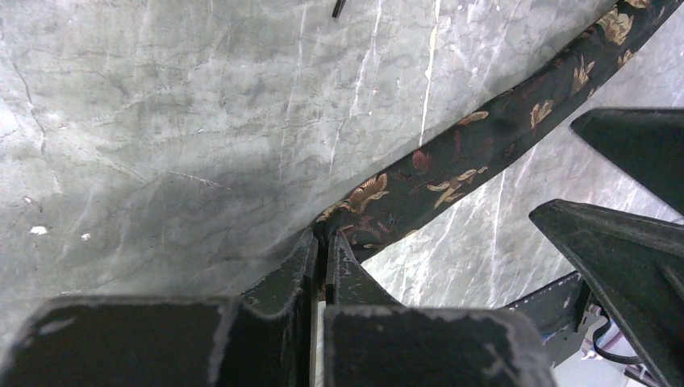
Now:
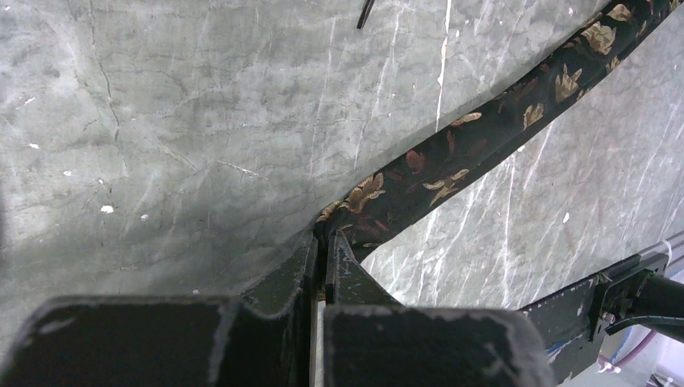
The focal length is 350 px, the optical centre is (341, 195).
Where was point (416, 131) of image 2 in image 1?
[400, 130]
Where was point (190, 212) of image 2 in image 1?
[141, 228]
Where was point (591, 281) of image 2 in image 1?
[579, 274]
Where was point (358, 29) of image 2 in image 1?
[334, 17]
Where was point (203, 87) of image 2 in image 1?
[148, 89]
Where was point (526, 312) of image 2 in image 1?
[512, 308]
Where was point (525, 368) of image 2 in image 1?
on the gripper
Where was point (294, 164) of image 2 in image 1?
[260, 171]
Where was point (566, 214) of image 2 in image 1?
hidden
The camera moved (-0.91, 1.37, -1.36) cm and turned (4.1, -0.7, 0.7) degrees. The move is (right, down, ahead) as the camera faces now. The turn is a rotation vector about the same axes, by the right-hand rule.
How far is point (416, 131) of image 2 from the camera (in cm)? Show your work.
In image 1: (400, 130)
Lens distortion: small
With the camera's turn undone = (400, 130) rotated by (-4.1, 0.7, -0.7) degrees = (403, 155)
Shift in y = 155 - 131 = 24 px
Pixels from centre = 155 - 195 = -40 px
Depth = (focal length · move down - pixels from centre · move ahead) / shift = (350 · 1.37 - (-40) · (-1.36)) / 24 = (479.5 - 54.4) / 24 = 425.1 / 24 = 17.7 cm
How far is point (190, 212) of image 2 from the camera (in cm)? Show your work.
In image 1: (141, 228)
Lens distortion: small
With the camera's turn undone = (141, 228) rotated by (-4.1, 0.7, -0.7) degrees = (145, 256)
Shift in x = 145 - 190 = -45 px
Pixels from centre = 145 - 341 = -196 px
Depth = (focal length · move right - pixels from centre · move ahead) / shift = (350 · (-0.91) - (-196) · (-1.36)) / (-45) = (-318.5 - 266.56) / (-45) = -585.06 / (-45) = 13.0 cm
